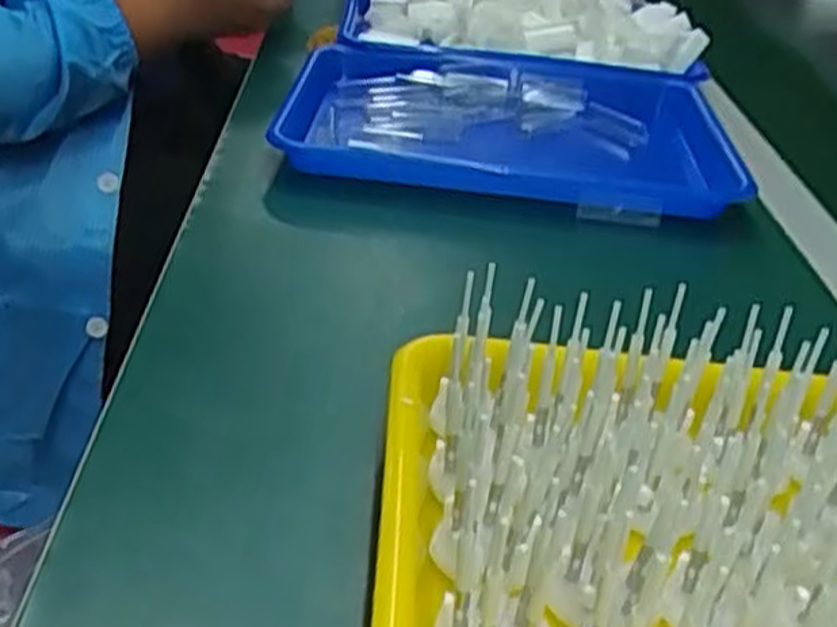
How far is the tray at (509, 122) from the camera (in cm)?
74.5
